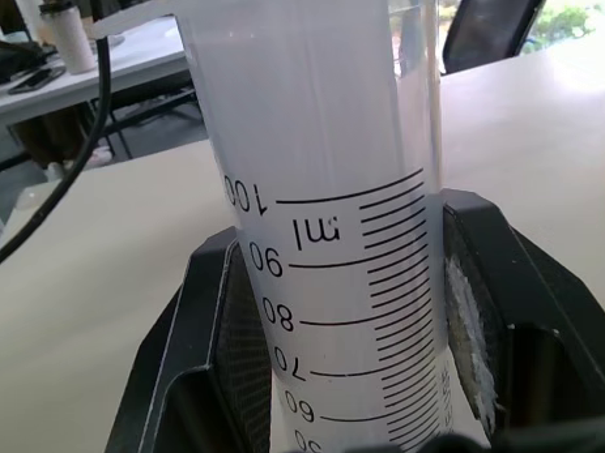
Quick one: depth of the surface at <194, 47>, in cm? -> 6.9 cm
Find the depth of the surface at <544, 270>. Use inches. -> 2.6 in
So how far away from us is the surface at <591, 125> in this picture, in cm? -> 43.8 cm
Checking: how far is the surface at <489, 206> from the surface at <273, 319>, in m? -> 0.038 m
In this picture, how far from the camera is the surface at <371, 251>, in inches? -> 2.8 in
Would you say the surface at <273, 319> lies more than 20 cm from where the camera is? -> nope
